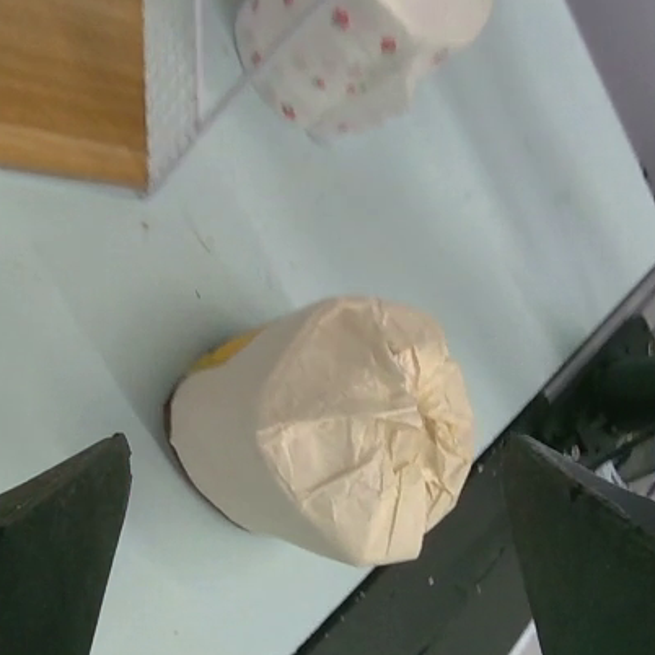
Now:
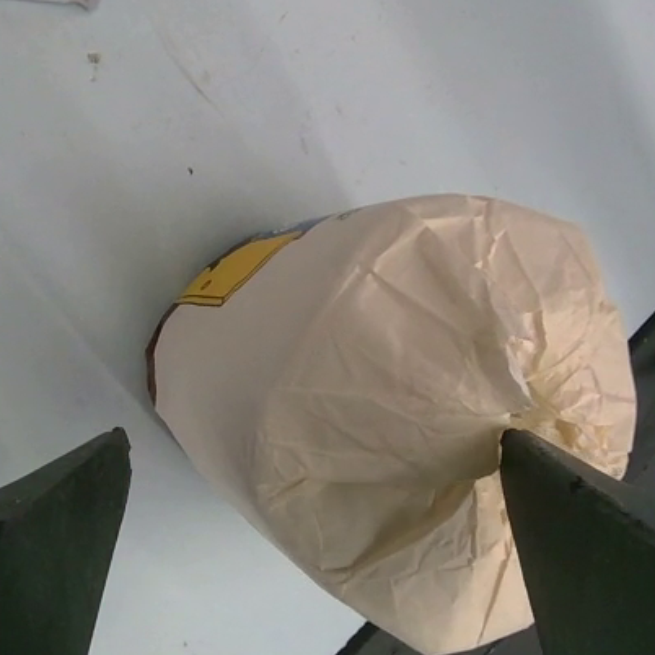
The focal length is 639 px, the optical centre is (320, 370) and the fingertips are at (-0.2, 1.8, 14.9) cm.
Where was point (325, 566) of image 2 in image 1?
[294, 487]
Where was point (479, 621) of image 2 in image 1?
[385, 540]
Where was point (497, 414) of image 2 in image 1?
[392, 408]
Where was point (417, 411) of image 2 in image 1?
[347, 399]
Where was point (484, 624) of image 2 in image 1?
[389, 543]
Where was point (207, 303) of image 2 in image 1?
[214, 365]
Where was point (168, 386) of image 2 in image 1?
[186, 417]
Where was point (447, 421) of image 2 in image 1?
[363, 405]
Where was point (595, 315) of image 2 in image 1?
[444, 360]
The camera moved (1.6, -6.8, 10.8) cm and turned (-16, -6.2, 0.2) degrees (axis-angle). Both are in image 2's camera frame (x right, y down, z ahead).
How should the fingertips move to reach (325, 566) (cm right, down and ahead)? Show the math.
In image 1: (294, 487)
Lens distortion: small
Without the rotation = (294, 487) rotated by (16, 6.2, -0.2) degrees = (364, 307)
Shift in y = 307 - 566 = -259 px
Pixels from centre = 307 - 370 = -63 px
Depth = (focal length * move down - pixels from centre * move ahead) / shift = (639 * (-6.8) - (-63) * 10.8) / (-259) = (-4345.2 - (-680.4)) / (-259) = -3664.8 / (-259) = 14.1 cm
Right of the camera = (x - centre x) * depth / focal length = (325 - 320) * 14.1 / 639 = 0.1 cm
Down from the camera = (y - centre y) * depth / focal length = (566 - 370) * 14.1 / 639 = 4.3 cm
Offset = (right, down, depth) - fingertips = (0.1, 4.3, 14.1) - (-0.2, 1.8, 14.9) = (0.3, 2.5, -0.8) cm
Is that point where the fingertips would close? maybe
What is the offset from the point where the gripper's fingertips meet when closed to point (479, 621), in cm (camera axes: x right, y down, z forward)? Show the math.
In image 1: (385, 540)
Lens distortion: small
Without the rotation = (385, 540) rotated by (16, 6.2, -0.2) degrees = (453, 358)
Shift in y = 358 - 621 = -263 px
Pixels from centre = 358 - 370 = -12 px
Depth = (focal length * move down - pixels from centre * move ahead) / shift = (639 * (-6.8) - (-12) * 10.8) / (-263) = (-4345.2 - (-129.6)) / (-263) = -4215.6 / (-263) = 16.0 cm
Right of the camera = (x - centre x) * depth / focal length = (479 - 320) * 16.0 / 639 = 4.0 cm
Down from the camera = (y - centre y) * depth / focal length = (621 - 370) * 16.0 / 639 = 6.3 cm
Offset = (right, down, depth) - fingertips = (4.0, 6.3, 16.0) - (-0.2, 1.8, 14.9) = (4.2, 4.5, 1.1) cm
Is that point where the fingertips would close? no
